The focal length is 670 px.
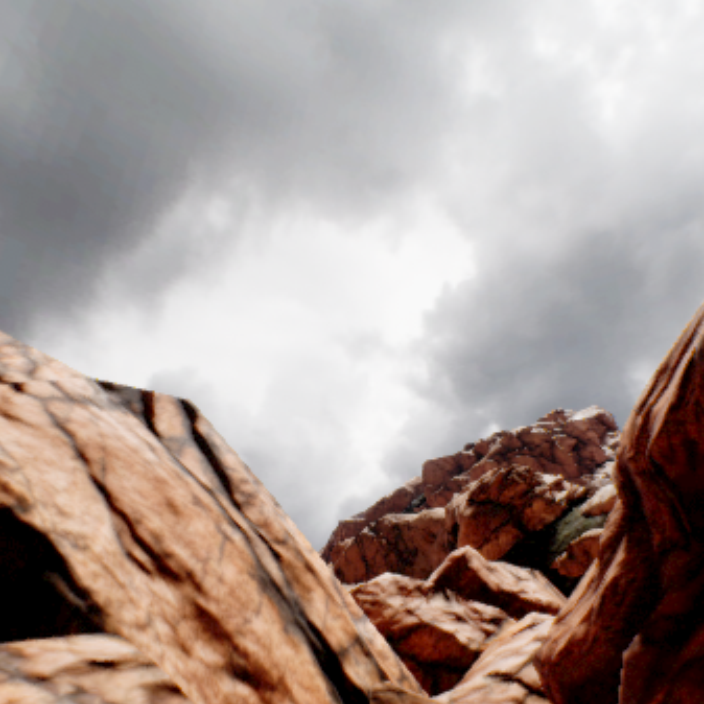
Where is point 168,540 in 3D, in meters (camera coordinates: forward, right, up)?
(12.02, -3.39, -3.53)

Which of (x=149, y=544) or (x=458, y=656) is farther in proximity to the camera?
(x=458, y=656)

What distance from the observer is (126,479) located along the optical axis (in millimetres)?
12209

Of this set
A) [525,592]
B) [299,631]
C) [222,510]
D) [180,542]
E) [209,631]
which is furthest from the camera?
[525,592]

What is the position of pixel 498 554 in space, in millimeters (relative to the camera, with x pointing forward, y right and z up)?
(66935, 15025, -21228)

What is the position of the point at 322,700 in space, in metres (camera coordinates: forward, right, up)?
(12.73, -0.59, -7.04)

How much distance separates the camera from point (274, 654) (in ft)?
40.7

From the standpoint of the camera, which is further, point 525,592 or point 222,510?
point 525,592

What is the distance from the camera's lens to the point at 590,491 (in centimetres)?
6411

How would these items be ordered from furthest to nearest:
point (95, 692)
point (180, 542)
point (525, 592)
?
point (525, 592) > point (180, 542) > point (95, 692)

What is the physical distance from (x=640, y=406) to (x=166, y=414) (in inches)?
420

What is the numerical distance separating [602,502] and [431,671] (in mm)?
35222

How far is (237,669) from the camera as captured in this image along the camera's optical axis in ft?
36.6

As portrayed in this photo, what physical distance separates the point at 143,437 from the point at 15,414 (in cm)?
381

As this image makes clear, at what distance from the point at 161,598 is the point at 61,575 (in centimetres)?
246

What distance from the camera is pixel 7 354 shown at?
14.1 m

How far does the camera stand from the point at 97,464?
1169 cm

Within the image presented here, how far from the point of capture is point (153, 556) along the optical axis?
1135 centimetres

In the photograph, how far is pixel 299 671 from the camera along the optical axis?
12.7 metres

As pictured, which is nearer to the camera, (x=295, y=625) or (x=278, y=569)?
(x=295, y=625)

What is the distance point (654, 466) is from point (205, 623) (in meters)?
7.84

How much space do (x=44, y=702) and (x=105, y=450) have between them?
6359 mm

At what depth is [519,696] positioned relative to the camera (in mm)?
18112
